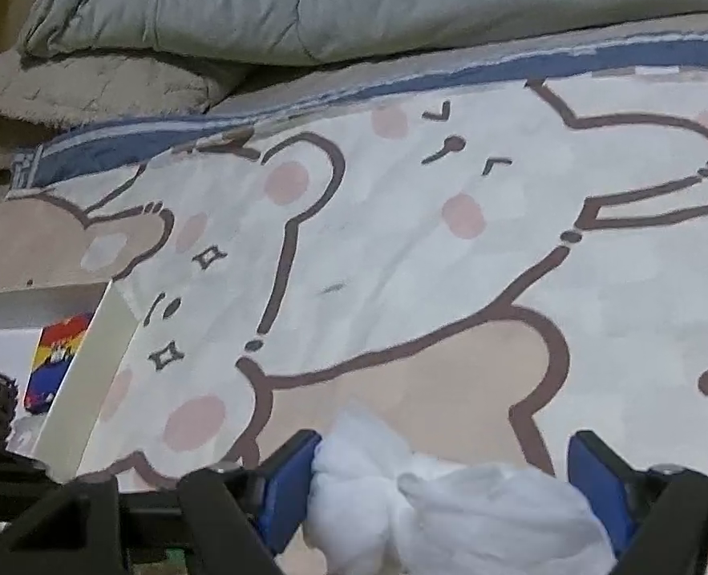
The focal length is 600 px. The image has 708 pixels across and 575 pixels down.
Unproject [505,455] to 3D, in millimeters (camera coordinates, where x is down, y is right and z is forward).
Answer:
(86, 75, 289)

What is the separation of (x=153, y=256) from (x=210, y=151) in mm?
130

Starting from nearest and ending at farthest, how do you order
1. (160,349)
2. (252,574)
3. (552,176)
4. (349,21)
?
(252,574), (552,176), (160,349), (349,21)

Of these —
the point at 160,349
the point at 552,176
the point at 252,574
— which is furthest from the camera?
the point at 160,349

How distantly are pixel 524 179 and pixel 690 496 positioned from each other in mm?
378

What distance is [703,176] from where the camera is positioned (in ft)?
1.213

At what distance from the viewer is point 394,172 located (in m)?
0.476

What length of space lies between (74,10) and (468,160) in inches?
22.49

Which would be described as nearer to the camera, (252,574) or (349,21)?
(252,574)

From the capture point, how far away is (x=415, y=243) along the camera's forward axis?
42.3 centimetres

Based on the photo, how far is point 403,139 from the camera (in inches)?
19.33

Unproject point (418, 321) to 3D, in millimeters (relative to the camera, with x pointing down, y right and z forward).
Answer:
(21, 41, 376)

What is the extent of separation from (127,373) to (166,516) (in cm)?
39.4

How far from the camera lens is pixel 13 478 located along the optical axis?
252 mm

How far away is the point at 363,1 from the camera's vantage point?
0.654m

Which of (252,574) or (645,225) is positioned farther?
(645,225)

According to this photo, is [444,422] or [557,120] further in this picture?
[557,120]

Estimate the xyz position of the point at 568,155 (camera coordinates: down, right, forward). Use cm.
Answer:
(-10.1, 16.1, 42.7)

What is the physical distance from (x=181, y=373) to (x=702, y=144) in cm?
42.7

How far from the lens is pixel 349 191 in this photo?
482 millimetres

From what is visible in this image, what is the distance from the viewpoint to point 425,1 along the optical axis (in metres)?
0.629

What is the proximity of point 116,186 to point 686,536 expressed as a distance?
0.681 metres

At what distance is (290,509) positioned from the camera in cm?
11.2
